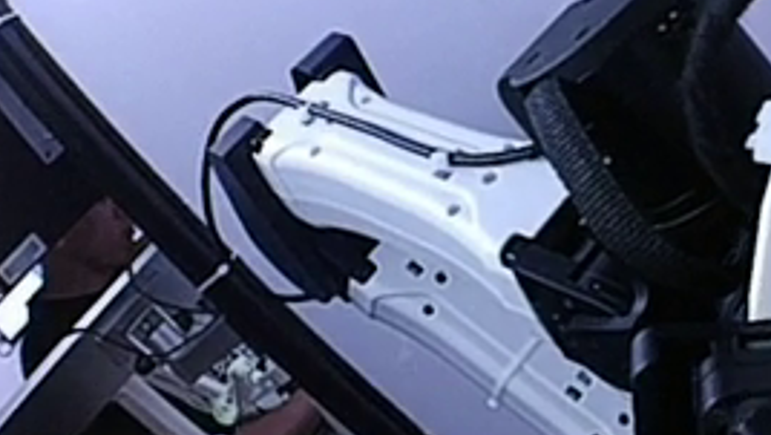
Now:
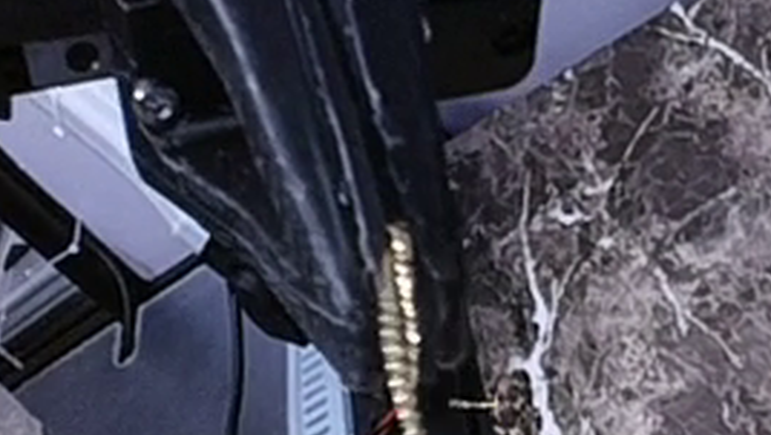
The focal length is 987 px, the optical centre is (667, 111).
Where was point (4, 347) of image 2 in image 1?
out of view
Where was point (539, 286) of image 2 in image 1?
out of view
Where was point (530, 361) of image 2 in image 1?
out of view
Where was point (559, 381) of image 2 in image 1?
out of view
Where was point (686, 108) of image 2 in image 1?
out of view
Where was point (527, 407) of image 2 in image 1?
out of view
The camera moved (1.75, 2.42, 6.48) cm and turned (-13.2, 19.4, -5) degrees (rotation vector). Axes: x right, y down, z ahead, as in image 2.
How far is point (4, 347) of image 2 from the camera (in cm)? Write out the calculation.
In image 1: out of view, so can't triangulate
Depth by eye ≈ 75.4 cm
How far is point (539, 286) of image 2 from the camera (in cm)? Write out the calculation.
In image 1: out of view, so can't triangulate
Depth by eye ≈ 52.8 cm
